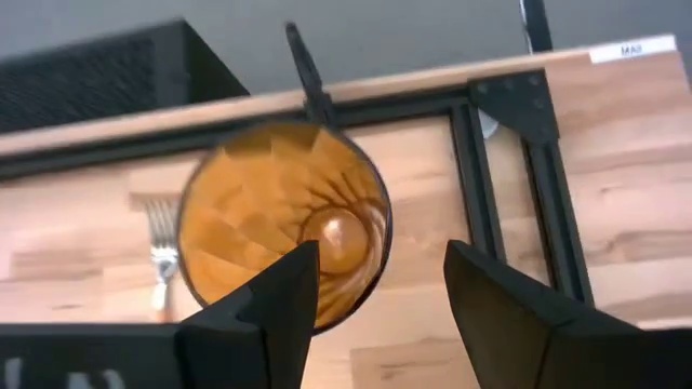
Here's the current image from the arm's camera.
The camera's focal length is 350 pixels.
the fork forward offset from the gripper tips along the tool axis = 20 centimeters.
L/R of the fork w.r.t. gripper = Left.
